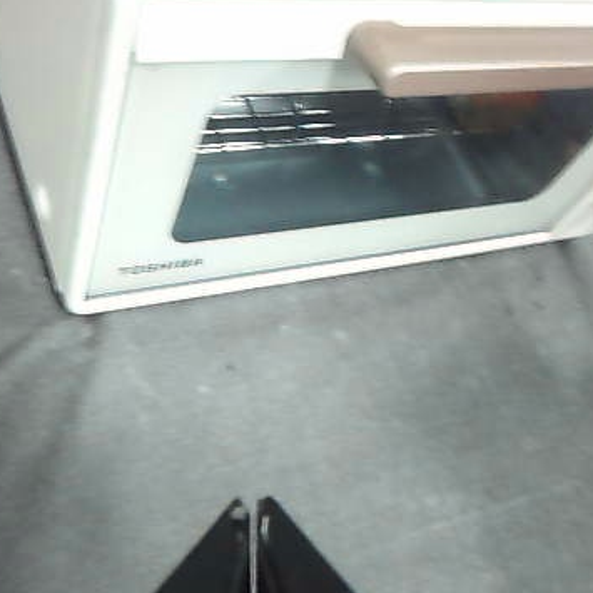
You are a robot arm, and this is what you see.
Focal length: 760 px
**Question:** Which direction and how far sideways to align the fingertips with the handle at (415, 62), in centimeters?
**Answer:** Right 5.2 centimeters.

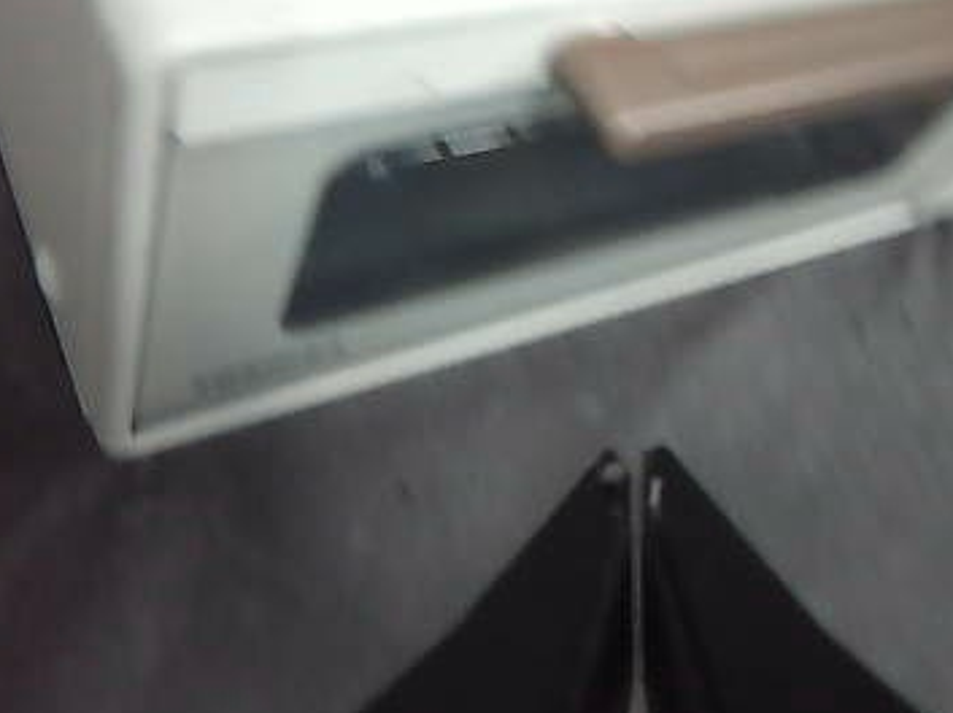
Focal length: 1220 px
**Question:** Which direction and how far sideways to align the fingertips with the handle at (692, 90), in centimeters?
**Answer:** Right 1.1 centimeters.

